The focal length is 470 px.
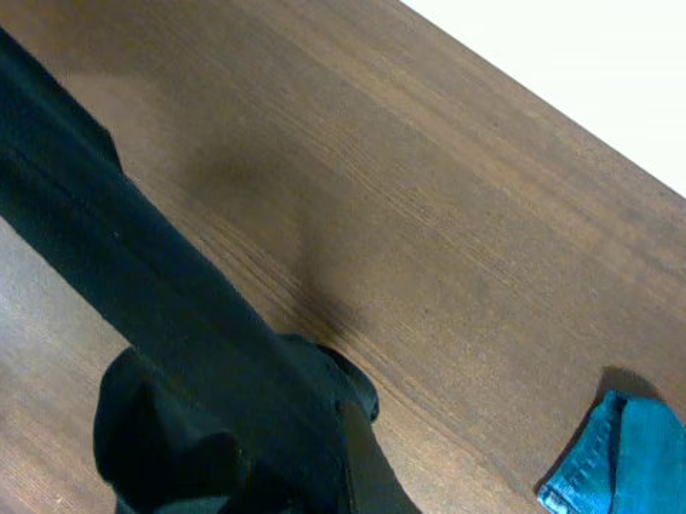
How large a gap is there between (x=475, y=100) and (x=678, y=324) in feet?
1.17

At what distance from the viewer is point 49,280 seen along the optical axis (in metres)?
0.46

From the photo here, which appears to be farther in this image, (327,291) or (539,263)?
(539,263)

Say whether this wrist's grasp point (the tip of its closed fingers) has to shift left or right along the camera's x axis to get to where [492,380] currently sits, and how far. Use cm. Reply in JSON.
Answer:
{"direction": "right", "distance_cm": 16.4}

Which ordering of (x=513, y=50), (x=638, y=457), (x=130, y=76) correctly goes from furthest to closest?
(x=513, y=50)
(x=130, y=76)
(x=638, y=457)

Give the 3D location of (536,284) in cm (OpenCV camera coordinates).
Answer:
(22.0, 3.2, 53.9)

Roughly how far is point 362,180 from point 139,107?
27.4 cm

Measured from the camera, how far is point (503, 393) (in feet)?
1.65

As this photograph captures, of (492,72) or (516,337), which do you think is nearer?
(516,337)

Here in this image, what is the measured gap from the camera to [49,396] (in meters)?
0.44

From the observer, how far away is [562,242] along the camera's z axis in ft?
1.83

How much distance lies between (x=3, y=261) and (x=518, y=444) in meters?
0.57

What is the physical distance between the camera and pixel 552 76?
57.3 cm

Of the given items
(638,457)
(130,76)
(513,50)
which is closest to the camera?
(638,457)

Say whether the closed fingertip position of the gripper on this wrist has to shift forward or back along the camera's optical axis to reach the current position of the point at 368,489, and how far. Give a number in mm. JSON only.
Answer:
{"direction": "back", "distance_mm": 35}

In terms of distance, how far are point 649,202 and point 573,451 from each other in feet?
1.05

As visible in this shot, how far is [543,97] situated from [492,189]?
6.04 inches

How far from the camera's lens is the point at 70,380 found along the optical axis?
444 millimetres

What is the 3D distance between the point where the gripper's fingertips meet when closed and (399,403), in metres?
0.41

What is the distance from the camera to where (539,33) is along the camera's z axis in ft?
1.77

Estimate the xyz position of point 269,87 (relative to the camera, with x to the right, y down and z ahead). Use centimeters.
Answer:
(-9.0, -20.6, 55.9)

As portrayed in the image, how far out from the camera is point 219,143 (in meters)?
0.53

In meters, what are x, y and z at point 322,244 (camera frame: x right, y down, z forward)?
(-0.024, -0.014, 0.517)

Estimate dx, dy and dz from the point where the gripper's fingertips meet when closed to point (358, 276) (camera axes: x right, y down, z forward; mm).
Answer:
(21, -13, 418)

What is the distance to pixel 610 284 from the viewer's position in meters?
0.55

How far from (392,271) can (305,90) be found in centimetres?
24.6

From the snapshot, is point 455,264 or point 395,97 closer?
point 455,264
